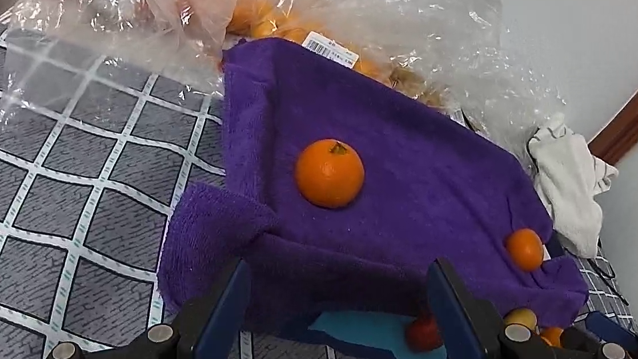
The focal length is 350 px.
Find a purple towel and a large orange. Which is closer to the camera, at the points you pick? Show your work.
Purple towel: at (441, 191), depth ~ 31.8 cm
Large orange: at (330, 167), depth ~ 20.5 cm
Depths: 20.5 < 31.8
Closer: large orange
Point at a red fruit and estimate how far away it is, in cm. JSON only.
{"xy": [422, 335], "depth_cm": 18.0}
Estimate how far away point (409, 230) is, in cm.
25.5
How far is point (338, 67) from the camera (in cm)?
31.1
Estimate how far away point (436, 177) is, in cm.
33.3
